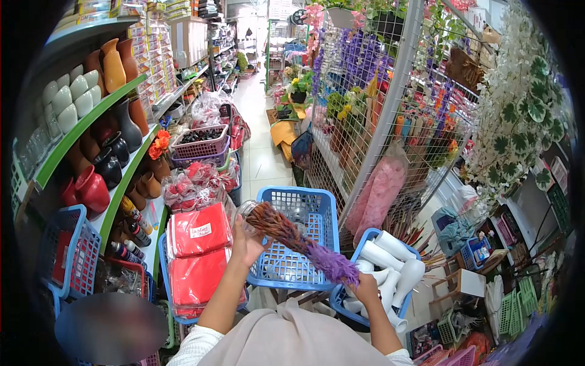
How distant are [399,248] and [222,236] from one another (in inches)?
28.38

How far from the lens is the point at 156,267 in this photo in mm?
680

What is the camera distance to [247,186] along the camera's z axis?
1.930m

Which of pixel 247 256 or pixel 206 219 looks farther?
pixel 206 219

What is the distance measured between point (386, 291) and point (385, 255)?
173mm

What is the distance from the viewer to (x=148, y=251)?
0.716 m

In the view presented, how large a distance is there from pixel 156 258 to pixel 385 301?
3.530ft

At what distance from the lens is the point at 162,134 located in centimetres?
87.9

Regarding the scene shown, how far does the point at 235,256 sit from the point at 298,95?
1823mm

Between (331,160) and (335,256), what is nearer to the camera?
(335,256)

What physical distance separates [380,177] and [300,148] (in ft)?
3.238

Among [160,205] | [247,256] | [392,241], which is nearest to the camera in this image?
[247,256]

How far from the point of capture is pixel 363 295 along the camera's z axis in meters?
0.415

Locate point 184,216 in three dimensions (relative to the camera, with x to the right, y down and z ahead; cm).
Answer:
(-46.5, 14.5, 66.8)

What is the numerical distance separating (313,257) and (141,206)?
45.06 inches

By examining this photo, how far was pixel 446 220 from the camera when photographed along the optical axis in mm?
1543

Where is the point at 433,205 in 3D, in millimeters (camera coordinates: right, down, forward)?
(1780, 317, 1930)

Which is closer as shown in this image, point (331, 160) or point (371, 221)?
point (371, 221)

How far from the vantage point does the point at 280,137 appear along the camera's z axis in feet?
7.251

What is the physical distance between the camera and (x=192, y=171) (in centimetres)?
103.3

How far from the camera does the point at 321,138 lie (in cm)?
136.2

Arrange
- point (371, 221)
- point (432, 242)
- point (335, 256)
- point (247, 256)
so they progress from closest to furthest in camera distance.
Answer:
point (247, 256) < point (335, 256) < point (371, 221) < point (432, 242)

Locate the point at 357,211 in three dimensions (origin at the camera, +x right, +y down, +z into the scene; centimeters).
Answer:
(30.2, 14.7, 88.2)
